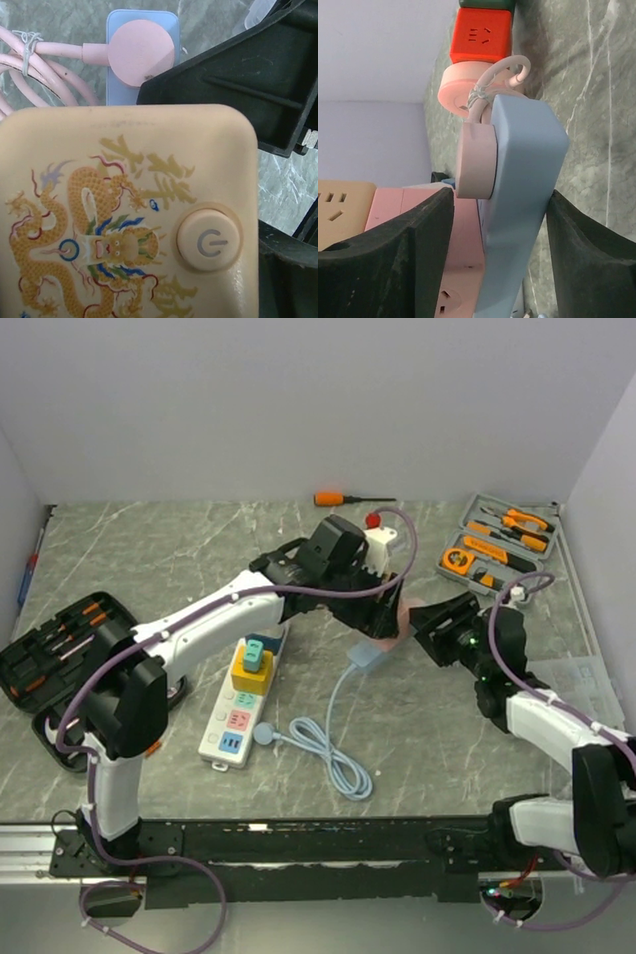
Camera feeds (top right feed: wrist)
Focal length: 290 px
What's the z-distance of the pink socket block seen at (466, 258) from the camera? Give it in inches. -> Approx. 6 in.
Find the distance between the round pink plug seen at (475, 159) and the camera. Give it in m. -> Approx. 0.12 m.
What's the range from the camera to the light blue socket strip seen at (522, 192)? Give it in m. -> Approx. 0.12 m.
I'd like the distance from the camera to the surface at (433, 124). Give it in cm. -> Approx. 84 cm.
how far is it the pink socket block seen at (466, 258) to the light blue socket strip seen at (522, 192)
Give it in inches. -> Approx. 2 in.
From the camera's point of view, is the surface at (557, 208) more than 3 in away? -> Yes.
